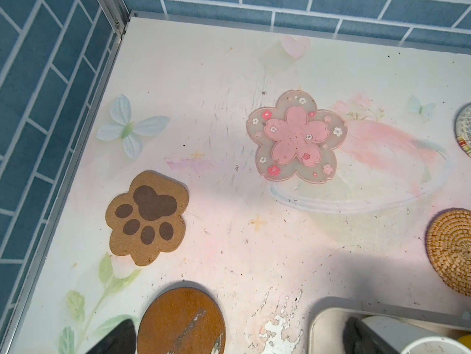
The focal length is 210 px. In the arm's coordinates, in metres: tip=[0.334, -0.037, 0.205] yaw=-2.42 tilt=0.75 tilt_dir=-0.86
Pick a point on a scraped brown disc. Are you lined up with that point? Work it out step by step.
Scraped brown disc: at (182, 327)
Going straight down, the gripper lands at: (238, 282)
Error right in the picture ≈ -0.069 m
Error up in the picture ≈ -0.048 m
Picture right, in the arm's axes = (cos(yaw), sin(yaw)) = (cos(-2.42), sin(-2.42)) = (-0.751, -0.661)
Picture up, in the arm's axes = (-sin(yaw), cos(yaw)) = (0.661, -0.751)
Move = error right * picture right + error up * picture up = -0.069 * (-0.751, -0.661) + (-0.048) * (0.661, -0.751) = (0.020, 0.082) m
Target = tip + move = (0.334, -0.037) + (0.020, 0.082) = (0.354, 0.045) m
Length of the move = sqrt(0.020^2 + 0.082^2) = 0.084 m
Lined up (within 0.02 m)? 0.084 >= 0.02, so no
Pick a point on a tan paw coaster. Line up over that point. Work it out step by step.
Tan paw coaster: at (146, 223)
Going straight down, the gripper lands at: (238, 282)
Error right in the picture ≈ -0.130 m
Error up in the picture ≈ 0.075 m
Picture right, in the arm's axes = (cos(yaw), sin(yaw)) = (cos(-2.42), sin(-2.42)) = (-0.751, -0.661)
Picture up, in the arm's axes = (-sin(yaw), cos(yaw)) = (0.661, -0.751)
Move = error right * picture right + error up * picture up = -0.130 * (-0.751, -0.661) + 0.075 * (0.661, -0.751) = (0.147, 0.030) m
Target = tip + move = (0.334, -0.037) + (0.147, 0.030) = (0.481, -0.007) m
Length of the move = sqrt(0.147^2 + 0.030^2) = 0.150 m
Lined up to begin with (within 0.02 m)? 0.150 >= 0.02, so no
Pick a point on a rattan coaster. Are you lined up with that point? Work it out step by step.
Rattan coaster: at (470, 256)
Going straight down, the gripper lands at: (238, 282)
Error right in the picture ≈ 0.312 m
Error up in the picture ≈ 0.032 m
Picture right, in the arm's axes = (cos(yaw), sin(yaw)) = (cos(-2.42), sin(-2.42)) = (-0.751, -0.661)
Picture up, in the arm's axes = (-sin(yaw), cos(yaw)) = (0.661, -0.751)
Move = error right * picture right + error up * picture up = 0.312 * (-0.751, -0.661) + 0.032 * (0.661, -0.751) = (-0.213, -0.230) m
Target = tip + move = (0.334, -0.037) + (-0.213, -0.230) = (0.121, -0.267) m
Length of the move = sqrt((-0.213)^2 + (-0.230)^2) = 0.313 m
Lined up (within 0.02 m)? 0.313 >= 0.02, so no
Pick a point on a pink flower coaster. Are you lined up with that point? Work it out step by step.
Pink flower coaster: at (297, 133)
Going straight down, the gripper lands at: (238, 282)
Error right in the picture ≈ 0.094 m
Error up in the picture ≈ 0.207 m
Picture right, in the arm's axes = (cos(yaw), sin(yaw)) = (cos(-2.42), sin(-2.42)) = (-0.751, -0.661)
Picture up, in the arm's axes = (-sin(yaw), cos(yaw)) = (0.661, -0.751)
Move = error right * picture right + error up * picture up = 0.094 * (-0.751, -0.661) + 0.207 * (0.661, -0.751) = (0.066, -0.218) m
Target = tip + move = (0.334, -0.037) + (0.066, -0.218) = (0.400, -0.255) m
Length of the move = sqrt(0.066^2 + (-0.218)^2) = 0.228 m
Lined up (within 0.02 m)? 0.228 >= 0.02, so no
